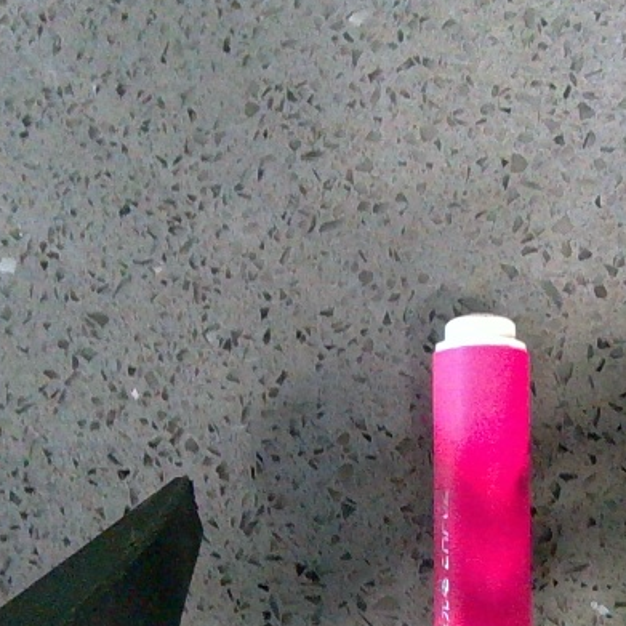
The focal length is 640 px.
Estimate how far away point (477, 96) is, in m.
0.117
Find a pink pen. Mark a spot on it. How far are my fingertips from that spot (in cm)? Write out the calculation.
Where the fingertips would meet: at (447, 500), depth: about 10.0 cm
Pink pen: at (481, 364), depth: about 9.8 cm
Forward = object depth - fingertip depth = 9.8 - 10.0 = -0.2 cm
Right of the fingertips: about 0.5 cm
Down from the fingertips: about -2.1 cm
Straight-line distance = sqrt(forward^2 + right^2 + down^2) = sqrt((-0.2)^2 + 0.5^2 + (-2.1)^2) = 2.2 cm
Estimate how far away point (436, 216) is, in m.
0.115
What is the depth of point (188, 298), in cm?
11.9
